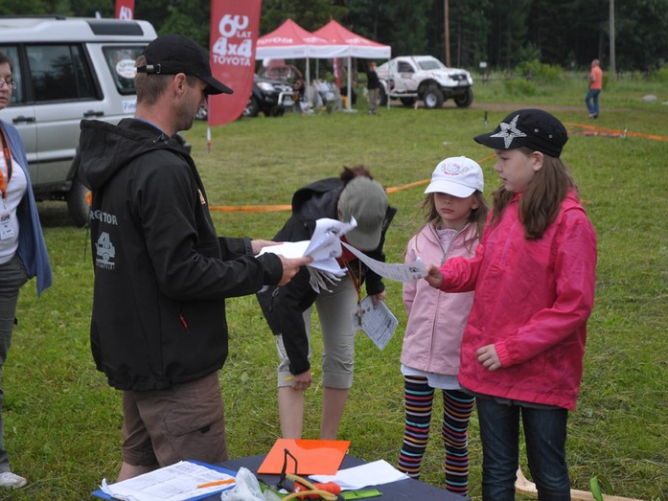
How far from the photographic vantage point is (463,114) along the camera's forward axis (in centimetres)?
2522

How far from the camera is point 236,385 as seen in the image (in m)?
5.40

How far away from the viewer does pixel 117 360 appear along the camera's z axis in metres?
2.75

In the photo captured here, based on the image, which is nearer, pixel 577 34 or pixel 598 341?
pixel 598 341

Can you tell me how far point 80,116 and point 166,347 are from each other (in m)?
7.21

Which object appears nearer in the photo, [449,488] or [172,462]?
[172,462]

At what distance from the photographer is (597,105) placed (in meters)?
22.9

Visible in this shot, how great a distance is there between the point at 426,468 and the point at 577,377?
1471 millimetres

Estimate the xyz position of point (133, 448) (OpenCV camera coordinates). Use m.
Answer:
(-0.72, 0.71, 3.05)

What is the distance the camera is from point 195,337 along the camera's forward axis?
2738mm

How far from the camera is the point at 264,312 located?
386 cm

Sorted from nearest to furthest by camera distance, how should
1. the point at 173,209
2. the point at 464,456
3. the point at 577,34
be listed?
the point at 173,209 → the point at 464,456 → the point at 577,34

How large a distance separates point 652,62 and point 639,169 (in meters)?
66.3

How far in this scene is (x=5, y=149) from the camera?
3887 mm

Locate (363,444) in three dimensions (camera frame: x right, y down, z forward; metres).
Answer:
(0.16, 1.05, 4.60)

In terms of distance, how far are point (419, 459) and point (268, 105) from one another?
23.4 m

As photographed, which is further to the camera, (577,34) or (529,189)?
(577,34)

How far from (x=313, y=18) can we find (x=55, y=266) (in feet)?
131

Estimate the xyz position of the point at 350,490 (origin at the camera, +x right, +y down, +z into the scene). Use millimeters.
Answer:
(47, 689, 2437)

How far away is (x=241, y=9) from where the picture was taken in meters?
13.8

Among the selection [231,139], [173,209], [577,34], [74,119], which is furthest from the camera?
[577,34]

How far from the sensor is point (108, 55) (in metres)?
9.71

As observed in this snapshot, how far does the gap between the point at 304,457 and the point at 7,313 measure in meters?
1.89
